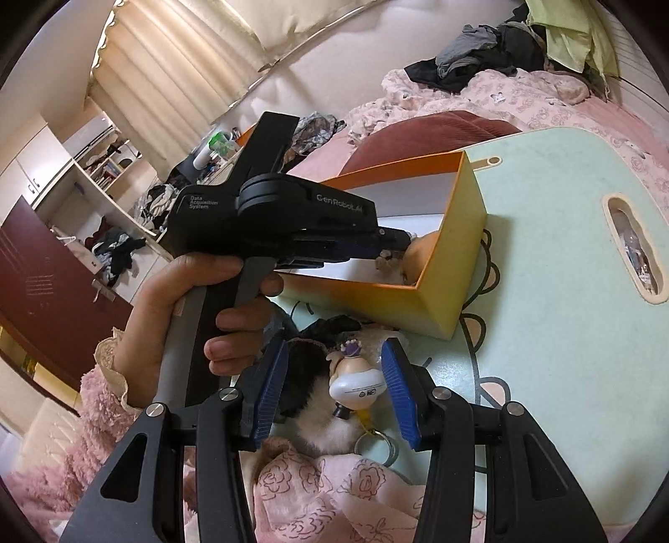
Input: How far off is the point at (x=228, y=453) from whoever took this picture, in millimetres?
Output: I'd say 50 millimetres.
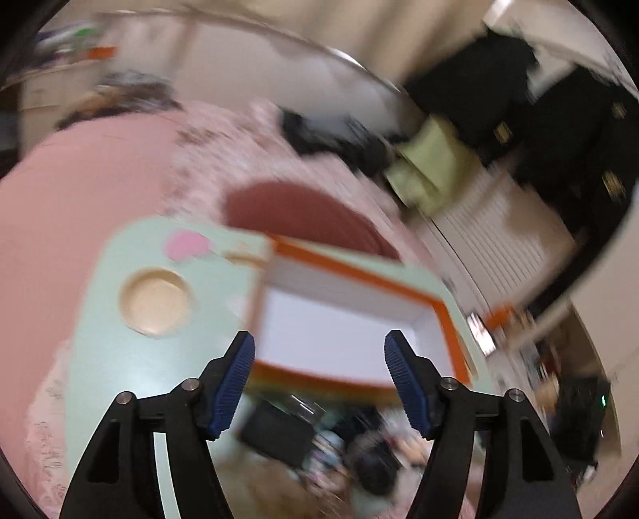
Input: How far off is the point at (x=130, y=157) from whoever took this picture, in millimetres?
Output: I'd say 554 millimetres.
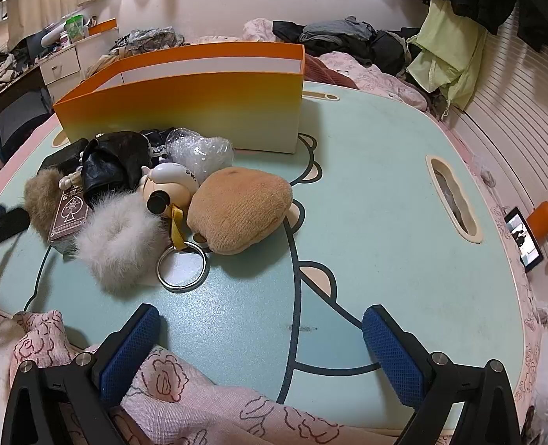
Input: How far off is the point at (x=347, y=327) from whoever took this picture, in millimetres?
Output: I'd say 104 millimetres.
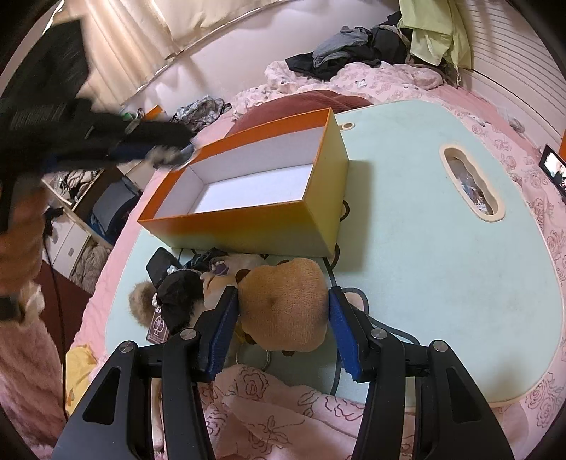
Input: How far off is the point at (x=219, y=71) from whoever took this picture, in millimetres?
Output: I'd say 1037 millimetres.
